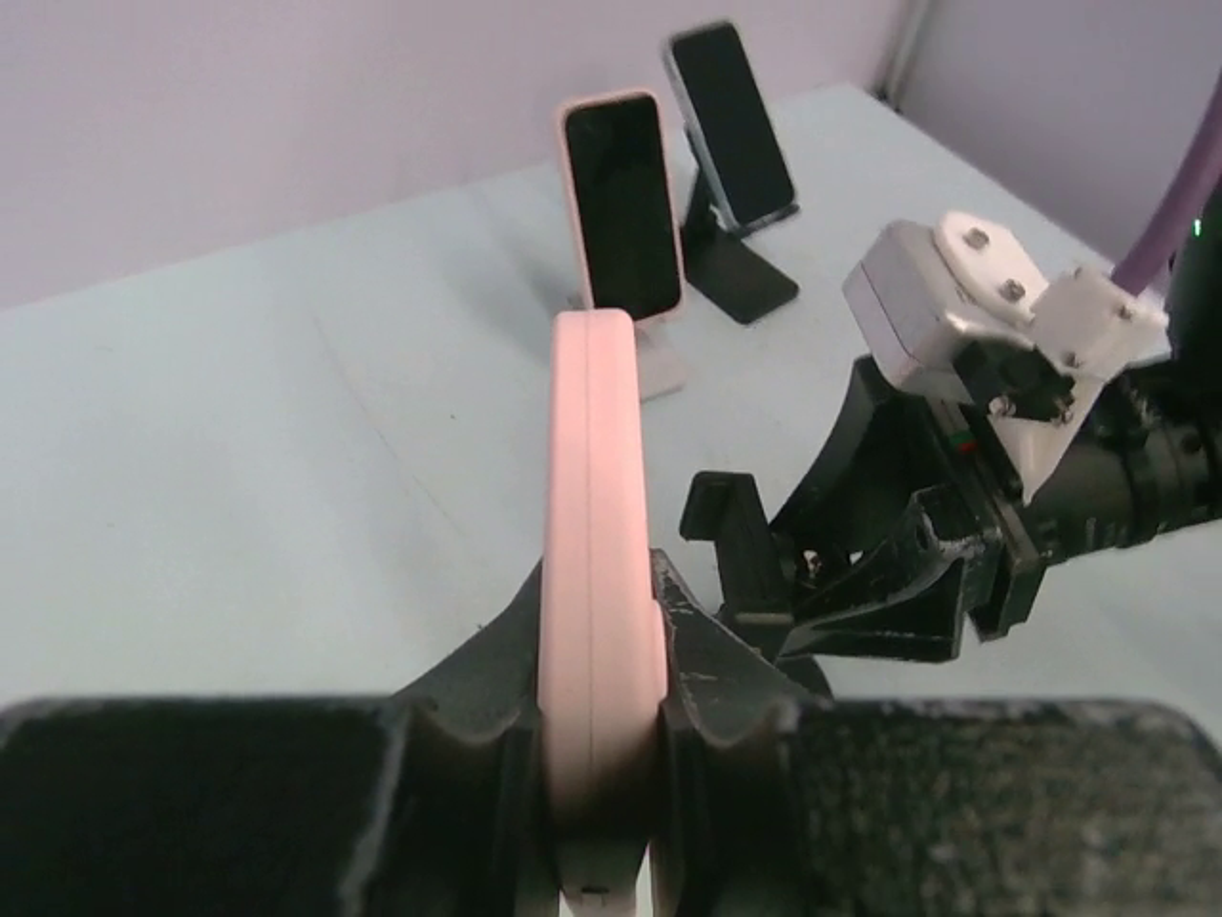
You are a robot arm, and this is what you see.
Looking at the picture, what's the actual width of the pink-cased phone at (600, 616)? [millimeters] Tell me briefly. Close to 13mm.
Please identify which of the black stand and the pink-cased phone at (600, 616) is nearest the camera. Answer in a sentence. The pink-cased phone is closer.
